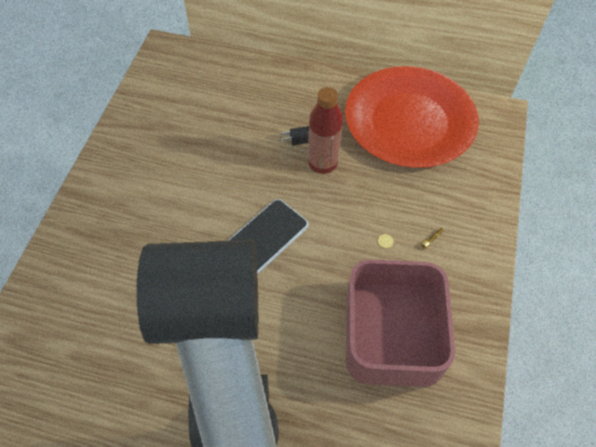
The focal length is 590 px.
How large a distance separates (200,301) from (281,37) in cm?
104.1

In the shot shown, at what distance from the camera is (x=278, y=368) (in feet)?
2.702

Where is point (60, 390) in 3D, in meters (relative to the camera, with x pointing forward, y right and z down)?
(0.806, -0.322, 0.227)

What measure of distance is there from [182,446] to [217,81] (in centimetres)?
64.7

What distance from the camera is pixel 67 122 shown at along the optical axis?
2143 mm

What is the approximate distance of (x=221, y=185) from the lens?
0.983 m

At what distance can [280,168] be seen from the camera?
100.2cm

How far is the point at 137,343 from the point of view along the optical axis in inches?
33.11

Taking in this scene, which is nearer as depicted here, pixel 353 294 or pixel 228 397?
pixel 228 397

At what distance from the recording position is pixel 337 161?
0.991 meters

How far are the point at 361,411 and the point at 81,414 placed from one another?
0.373 meters

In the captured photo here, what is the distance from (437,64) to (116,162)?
724 millimetres

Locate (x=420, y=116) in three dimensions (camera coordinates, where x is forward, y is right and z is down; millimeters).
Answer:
(1058, 218, -190)

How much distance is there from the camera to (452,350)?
767 mm

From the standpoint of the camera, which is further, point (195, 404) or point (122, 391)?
point (122, 391)

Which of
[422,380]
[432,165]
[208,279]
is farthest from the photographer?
[432,165]

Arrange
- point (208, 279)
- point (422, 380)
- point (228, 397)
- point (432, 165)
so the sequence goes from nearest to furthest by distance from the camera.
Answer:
point (208, 279) < point (228, 397) < point (422, 380) < point (432, 165)

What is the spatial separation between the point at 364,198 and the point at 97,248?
1.412ft

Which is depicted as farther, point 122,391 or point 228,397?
point 122,391

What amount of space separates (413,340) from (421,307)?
52 mm

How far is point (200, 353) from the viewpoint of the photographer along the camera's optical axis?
45.4 centimetres

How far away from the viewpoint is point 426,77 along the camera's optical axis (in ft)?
3.581

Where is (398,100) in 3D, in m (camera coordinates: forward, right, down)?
(1.079, 0.182, -0.224)
